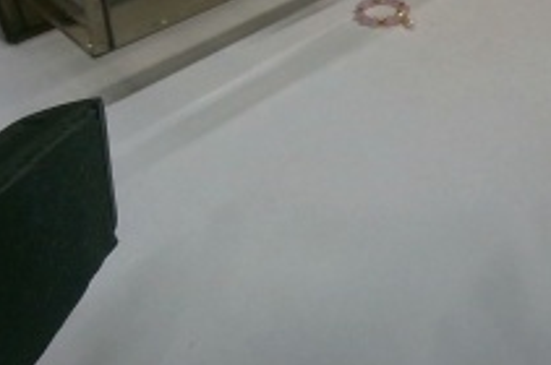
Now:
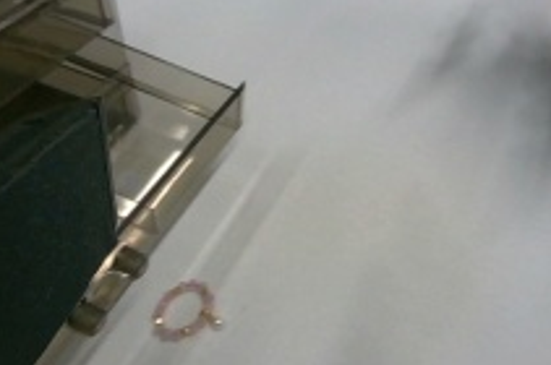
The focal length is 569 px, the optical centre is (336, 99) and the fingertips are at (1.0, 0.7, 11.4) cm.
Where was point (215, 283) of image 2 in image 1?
[411, 4]
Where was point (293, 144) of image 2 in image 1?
out of view
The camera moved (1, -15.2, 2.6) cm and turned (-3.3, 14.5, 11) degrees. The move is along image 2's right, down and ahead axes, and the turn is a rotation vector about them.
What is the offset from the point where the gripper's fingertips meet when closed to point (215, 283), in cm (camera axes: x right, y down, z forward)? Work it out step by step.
Match in image 1: (411, 4)
Lens distortion: small
Without the rotation = (411, 4) rotated by (3.3, -14.5, -11) degrees = (244, -29)
Shift in y = -29 - 283 = -312 px
Pixels from centre = -29 - 99 = -128 px
Depth = (focal length * move down - pixels from centre * move ahead) / shift = (569 * (-15.2) - (-128) * 2.6) / (-312) = (-8648.8 - (-332.8)) / (-312) = -8316 / (-312) = 26.7 cm
Right of the camera = (x - centre x) * depth / focal length = (215 - 336) * 26.7 / 569 = -5.7 cm
Down from the camera = (y - centre y) * depth / focal length = (283 - 99) * 26.7 / 569 = 8.6 cm
From the fingertips = (right, down, depth) - fingertips = (-5.7, 8.6, 26.7) - (1.0, 0.7, 11.4) = (-6.7, 7.9, 15.3) cm
Between the fingers? no
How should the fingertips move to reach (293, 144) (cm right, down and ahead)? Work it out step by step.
Match in image 1: out of view, so can't triangulate
Depth by eye ~ 33.7 cm
Right of the camera = (x - centre x) * depth / focal length = (293 - 336) * 33.7 / 569 = -2.5 cm
Down from the camera = (y - centre y) * depth / focal length = (144 - 99) * 33.7 / 569 = 2.7 cm
From the fingertips = (right, down, depth) - fingertips = (-2.5, 2.7, 33.7) - (1.0, 0.7, 11.4) = (-3.5, 2.0, 22.3) cm
Between the fingers? no
